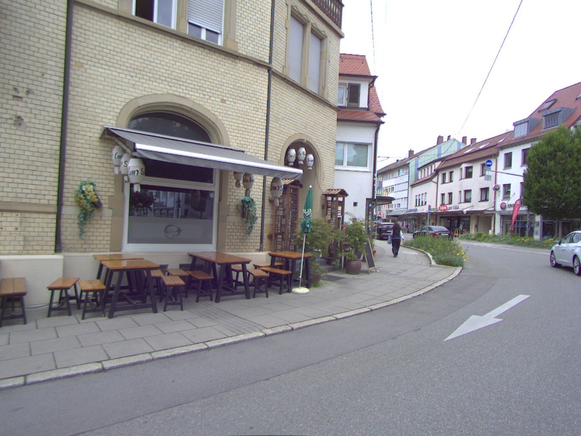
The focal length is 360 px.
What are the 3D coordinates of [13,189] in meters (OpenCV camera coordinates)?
(-4.60, -0.45, 5.71)

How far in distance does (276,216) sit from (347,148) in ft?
22.6

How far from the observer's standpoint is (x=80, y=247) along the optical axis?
665 cm

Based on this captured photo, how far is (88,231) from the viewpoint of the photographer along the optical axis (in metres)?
6.76

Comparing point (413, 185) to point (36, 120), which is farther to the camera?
point (413, 185)

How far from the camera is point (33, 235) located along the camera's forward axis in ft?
19.4

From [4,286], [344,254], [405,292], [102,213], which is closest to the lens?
[4,286]

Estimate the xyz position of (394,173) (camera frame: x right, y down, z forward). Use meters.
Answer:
(19.60, -8.06, 69.04)

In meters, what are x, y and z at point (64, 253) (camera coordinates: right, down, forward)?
(-4.20, 0.63, 6.42)

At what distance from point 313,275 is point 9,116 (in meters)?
6.70

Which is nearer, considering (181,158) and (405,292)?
(181,158)

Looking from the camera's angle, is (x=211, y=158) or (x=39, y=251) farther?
(x=39, y=251)

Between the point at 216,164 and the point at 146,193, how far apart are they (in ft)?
37.2

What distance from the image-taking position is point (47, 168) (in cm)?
601

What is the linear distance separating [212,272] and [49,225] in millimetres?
3480

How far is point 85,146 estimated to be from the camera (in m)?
6.64

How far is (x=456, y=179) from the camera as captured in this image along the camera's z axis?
48.0 m

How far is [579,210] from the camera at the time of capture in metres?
27.5

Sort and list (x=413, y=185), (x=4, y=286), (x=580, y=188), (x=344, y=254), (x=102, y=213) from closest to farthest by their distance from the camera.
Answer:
(x=4, y=286) → (x=102, y=213) → (x=344, y=254) → (x=580, y=188) → (x=413, y=185)

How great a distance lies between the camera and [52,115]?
6020 millimetres

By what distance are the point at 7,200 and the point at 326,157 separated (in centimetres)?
888

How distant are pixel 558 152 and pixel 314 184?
959 inches

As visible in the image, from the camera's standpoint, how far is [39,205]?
5915 mm
